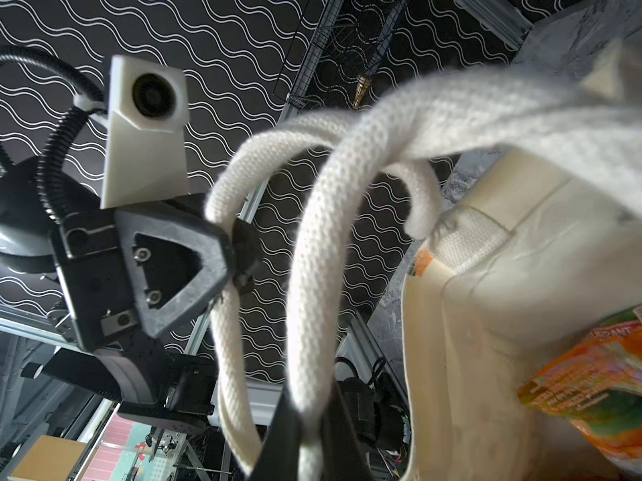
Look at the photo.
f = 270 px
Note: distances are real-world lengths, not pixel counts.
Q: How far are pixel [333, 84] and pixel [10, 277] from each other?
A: around 78.9 cm
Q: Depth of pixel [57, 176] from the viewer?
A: around 15.0 cm
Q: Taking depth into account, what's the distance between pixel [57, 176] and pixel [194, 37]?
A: around 48.9 cm
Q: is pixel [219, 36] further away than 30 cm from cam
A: yes
